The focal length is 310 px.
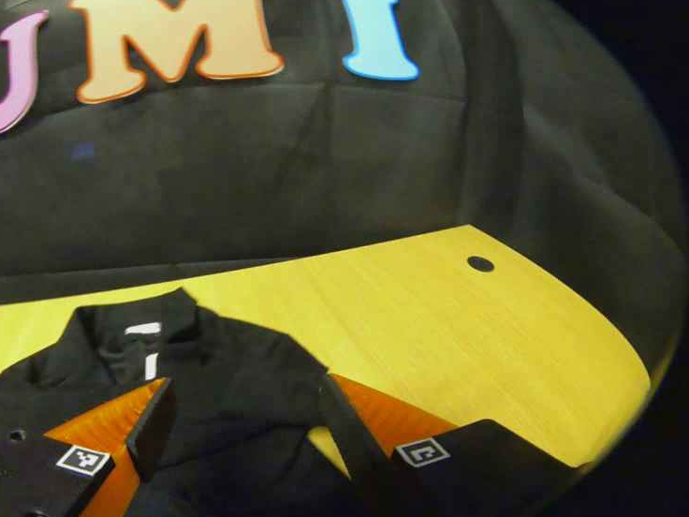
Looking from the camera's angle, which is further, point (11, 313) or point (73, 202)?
point (73, 202)

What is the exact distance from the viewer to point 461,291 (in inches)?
16.73

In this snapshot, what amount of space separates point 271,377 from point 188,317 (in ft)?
0.39

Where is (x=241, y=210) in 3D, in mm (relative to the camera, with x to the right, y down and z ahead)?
(-170, -93, 468)

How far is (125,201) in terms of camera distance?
1.246 ft

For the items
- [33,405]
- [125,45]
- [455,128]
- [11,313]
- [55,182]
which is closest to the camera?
[33,405]

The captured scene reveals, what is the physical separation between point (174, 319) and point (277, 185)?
0.31 meters

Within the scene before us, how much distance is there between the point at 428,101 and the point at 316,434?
59.0 centimetres

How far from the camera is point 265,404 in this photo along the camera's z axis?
0.21 metres

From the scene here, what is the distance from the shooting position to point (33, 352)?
17.8cm

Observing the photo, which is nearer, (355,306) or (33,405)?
(33,405)

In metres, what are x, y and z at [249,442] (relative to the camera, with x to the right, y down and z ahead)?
(-0.059, 0.165, 0.184)

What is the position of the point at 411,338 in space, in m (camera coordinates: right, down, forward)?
(0.083, 0.102, 0.332)

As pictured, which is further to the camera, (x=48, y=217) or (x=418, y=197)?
(x=418, y=197)

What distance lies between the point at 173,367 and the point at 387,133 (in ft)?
1.72

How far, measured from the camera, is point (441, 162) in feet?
1.86

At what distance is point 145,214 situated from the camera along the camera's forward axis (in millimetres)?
404

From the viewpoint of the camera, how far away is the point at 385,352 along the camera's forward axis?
0.31 meters

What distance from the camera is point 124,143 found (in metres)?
0.33

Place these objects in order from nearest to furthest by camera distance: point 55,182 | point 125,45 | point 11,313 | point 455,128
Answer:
point 11,313
point 125,45
point 55,182
point 455,128

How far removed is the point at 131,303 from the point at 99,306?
0.149 ft

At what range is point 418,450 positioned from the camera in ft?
0.24

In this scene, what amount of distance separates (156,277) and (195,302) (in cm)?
22.5
